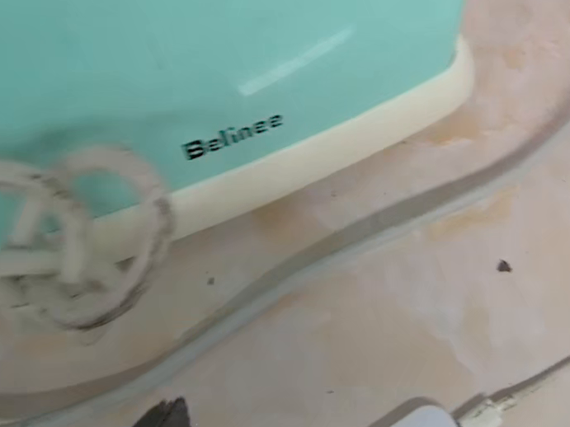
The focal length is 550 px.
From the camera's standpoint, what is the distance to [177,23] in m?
0.19

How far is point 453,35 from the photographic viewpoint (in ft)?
0.83

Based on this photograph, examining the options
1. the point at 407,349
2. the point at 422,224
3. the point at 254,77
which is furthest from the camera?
the point at 422,224

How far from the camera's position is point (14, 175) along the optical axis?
0.14 m

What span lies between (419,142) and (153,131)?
0.15m

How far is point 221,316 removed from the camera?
0.887ft

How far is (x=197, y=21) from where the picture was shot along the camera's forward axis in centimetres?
19.4

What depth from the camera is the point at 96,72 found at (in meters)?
0.20

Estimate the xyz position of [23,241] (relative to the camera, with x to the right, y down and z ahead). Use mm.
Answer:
(-69, 5, 171)

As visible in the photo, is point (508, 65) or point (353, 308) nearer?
point (353, 308)

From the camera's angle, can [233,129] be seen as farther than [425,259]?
No

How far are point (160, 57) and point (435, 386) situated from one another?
169 millimetres

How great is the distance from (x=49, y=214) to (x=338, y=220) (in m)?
0.15

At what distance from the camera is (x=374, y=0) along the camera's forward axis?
0.707 feet

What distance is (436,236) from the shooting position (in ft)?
0.90

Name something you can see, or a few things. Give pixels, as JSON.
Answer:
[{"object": "white cable", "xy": [488, 409]}]

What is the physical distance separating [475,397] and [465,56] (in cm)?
15.9

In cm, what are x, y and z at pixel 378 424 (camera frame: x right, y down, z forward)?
(4.1, 8.1, 24.1)
